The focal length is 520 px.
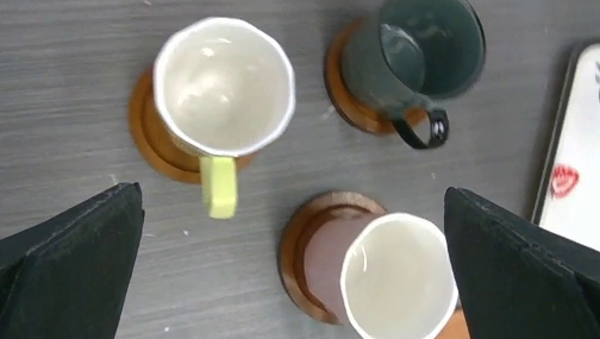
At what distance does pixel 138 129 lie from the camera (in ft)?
1.28

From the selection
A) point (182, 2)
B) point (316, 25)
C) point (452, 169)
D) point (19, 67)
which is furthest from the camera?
point (452, 169)

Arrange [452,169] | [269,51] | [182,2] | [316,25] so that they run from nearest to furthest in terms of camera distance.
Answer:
[269,51] < [182,2] < [316,25] < [452,169]

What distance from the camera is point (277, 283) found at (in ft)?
1.40

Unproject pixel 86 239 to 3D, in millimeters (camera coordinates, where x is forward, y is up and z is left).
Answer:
(111, -15, 46)

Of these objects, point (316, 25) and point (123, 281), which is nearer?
point (123, 281)

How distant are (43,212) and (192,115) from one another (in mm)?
129

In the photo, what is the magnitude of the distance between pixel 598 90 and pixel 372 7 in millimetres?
265

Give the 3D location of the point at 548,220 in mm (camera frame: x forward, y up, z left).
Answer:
(503, -49, -241)

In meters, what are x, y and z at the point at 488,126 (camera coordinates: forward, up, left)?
(0.495, 0.042, -0.182)

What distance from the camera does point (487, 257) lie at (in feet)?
0.38

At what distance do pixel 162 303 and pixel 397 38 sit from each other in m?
0.30

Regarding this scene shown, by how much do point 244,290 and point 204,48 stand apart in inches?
7.84

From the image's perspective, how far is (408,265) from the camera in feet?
1.23

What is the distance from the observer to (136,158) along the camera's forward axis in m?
0.40

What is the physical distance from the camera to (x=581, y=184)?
518 millimetres

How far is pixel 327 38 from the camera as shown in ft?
1.48

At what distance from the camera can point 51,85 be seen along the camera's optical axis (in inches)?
15.12

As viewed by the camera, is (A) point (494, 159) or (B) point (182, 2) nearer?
(B) point (182, 2)

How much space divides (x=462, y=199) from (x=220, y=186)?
19.7 centimetres

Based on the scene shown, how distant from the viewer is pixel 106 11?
15.66 inches

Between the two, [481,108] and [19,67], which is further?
[481,108]

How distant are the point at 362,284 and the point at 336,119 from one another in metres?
0.14
